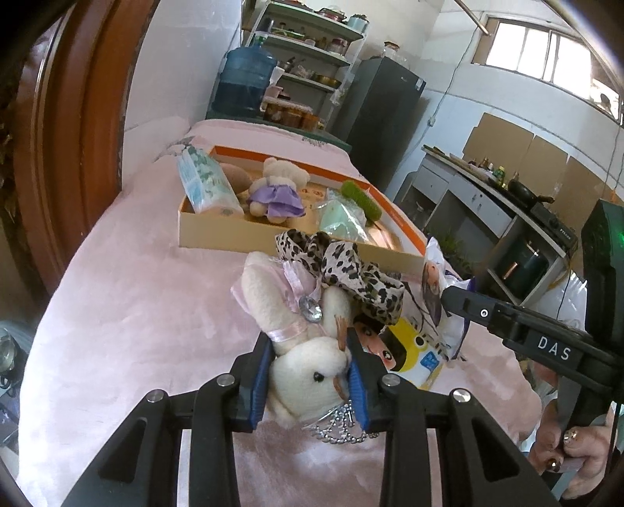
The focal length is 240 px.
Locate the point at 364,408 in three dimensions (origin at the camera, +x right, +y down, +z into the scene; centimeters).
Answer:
(1.8, 4.4, 6.7)

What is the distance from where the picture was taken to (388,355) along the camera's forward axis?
0.511 feet

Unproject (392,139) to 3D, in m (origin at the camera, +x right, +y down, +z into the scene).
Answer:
(0.867, -1.388, 2.108)

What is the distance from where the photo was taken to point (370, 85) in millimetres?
1651

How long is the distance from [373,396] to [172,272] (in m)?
0.16

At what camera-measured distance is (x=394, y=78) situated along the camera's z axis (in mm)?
1598

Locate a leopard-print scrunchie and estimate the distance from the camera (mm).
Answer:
(343, 269), 125 mm

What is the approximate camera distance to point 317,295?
0.13m

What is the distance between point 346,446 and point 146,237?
221 mm

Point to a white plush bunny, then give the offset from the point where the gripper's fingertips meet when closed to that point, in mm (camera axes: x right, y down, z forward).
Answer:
(296, 332), offset (-5, -8, -24)

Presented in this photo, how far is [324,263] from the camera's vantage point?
13.3 centimetres

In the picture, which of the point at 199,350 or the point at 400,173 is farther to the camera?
the point at 400,173

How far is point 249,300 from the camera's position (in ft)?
0.35

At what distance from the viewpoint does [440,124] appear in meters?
1.77

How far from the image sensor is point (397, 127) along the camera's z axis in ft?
6.62

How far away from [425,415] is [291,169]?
0.945ft

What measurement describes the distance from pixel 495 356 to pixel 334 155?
2.376 feet

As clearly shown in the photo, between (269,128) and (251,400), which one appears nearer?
(251,400)

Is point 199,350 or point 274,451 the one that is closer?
point 274,451
